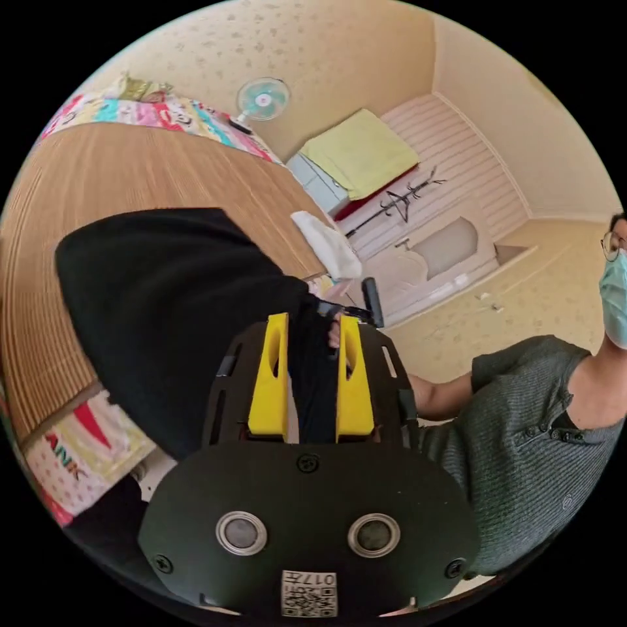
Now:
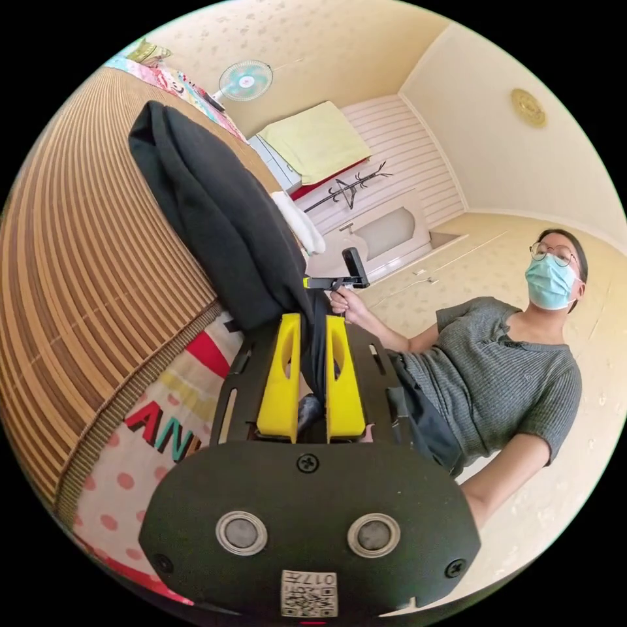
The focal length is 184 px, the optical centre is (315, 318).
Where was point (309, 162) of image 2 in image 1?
[355, 175]
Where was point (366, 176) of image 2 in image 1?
[418, 185]
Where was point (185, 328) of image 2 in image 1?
[74, 405]
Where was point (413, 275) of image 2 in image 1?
[476, 300]
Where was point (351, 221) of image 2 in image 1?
[406, 236]
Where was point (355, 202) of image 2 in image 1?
[410, 215]
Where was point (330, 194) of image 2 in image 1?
[382, 208]
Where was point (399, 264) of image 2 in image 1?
[464, 282]
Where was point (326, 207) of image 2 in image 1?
[379, 222]
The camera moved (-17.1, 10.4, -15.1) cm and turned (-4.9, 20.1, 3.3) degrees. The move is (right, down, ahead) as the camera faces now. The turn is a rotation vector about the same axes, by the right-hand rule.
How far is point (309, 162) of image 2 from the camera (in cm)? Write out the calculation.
Same point in image 1: (355, 175)
Lens distortion: too large to triangulate
Depth ≈ 194.9 cm
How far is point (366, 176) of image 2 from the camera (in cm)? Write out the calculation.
Same point in image 1: (418, 185)
Lens distortion: too large to triangulate
Depth ≈ 224.4 cm
